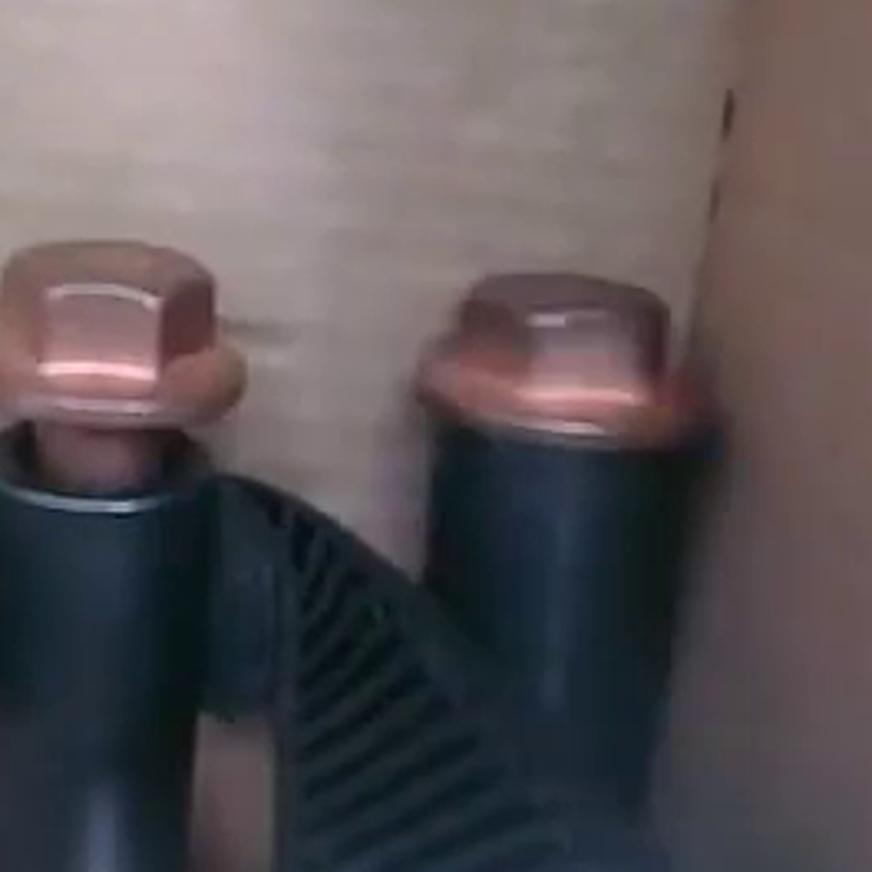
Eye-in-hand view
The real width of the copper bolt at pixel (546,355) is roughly 0.020m.
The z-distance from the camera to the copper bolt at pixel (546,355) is 0.127m.
